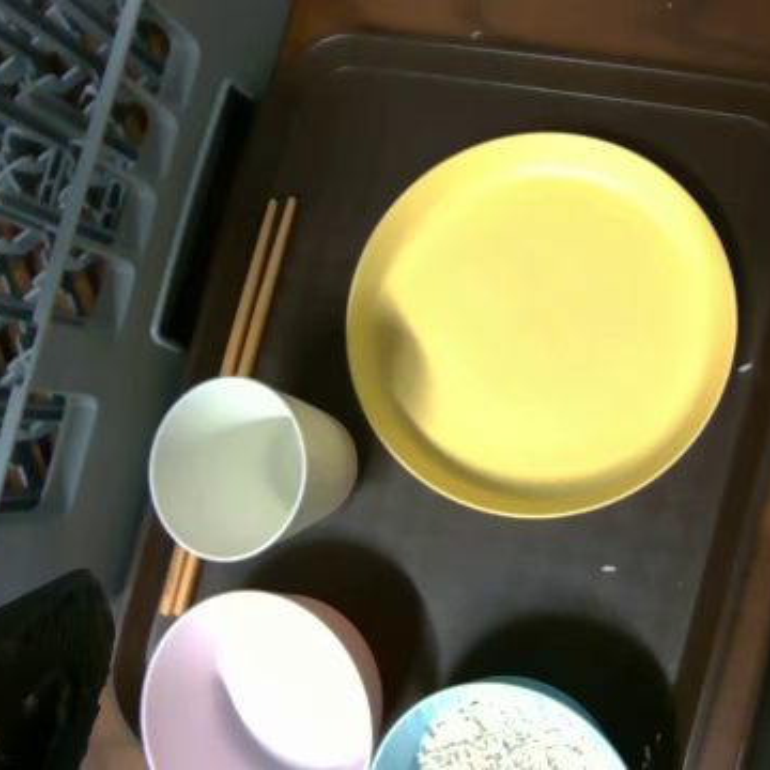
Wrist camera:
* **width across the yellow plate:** 184 mm.
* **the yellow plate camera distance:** 347 mm.
